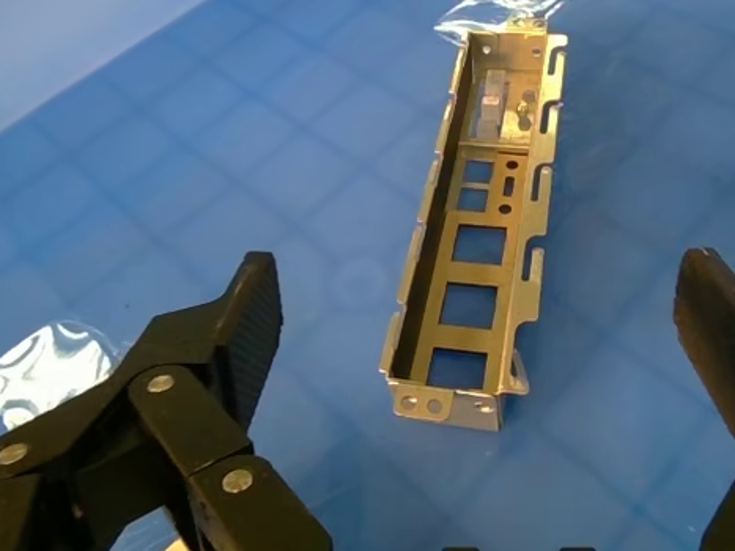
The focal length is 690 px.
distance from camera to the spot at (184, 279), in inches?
8.9 in
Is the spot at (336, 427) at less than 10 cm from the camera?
no
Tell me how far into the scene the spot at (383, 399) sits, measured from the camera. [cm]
19.0 cm
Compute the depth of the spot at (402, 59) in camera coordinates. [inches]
10.5 in
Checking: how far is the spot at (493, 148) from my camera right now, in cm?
22.5 cm
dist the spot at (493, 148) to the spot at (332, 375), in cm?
9.2 cm
